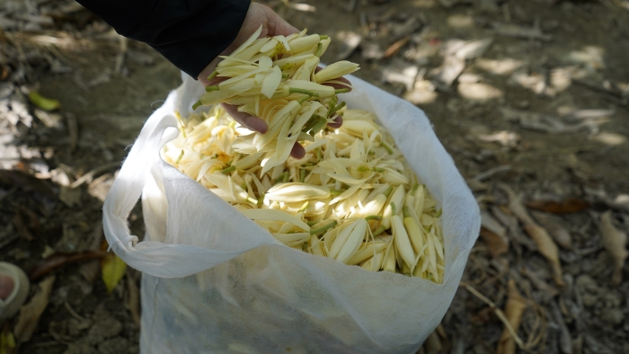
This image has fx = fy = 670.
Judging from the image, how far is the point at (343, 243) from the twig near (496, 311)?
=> 37.9 cm
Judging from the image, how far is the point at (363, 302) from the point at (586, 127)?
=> 85.7 cm
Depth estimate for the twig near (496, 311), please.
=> 104.9 cm
